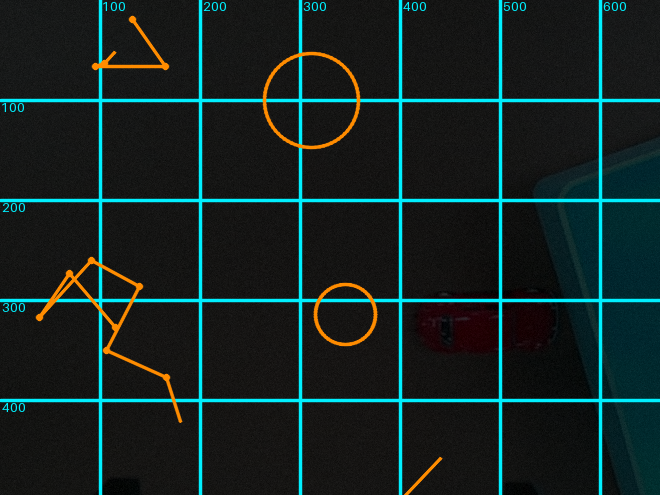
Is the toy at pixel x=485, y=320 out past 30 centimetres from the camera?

Yes.

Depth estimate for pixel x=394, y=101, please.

45.9 centimetres.

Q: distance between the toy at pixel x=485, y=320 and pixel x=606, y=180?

14.2 centimetres.

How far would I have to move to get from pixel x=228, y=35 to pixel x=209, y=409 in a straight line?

29.4 centimetres.

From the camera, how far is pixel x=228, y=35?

45.6 centimetres.

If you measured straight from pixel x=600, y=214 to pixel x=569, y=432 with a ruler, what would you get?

18.6 centimetres.

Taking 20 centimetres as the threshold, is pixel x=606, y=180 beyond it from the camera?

Yes.

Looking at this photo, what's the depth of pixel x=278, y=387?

50.6 centimetres.

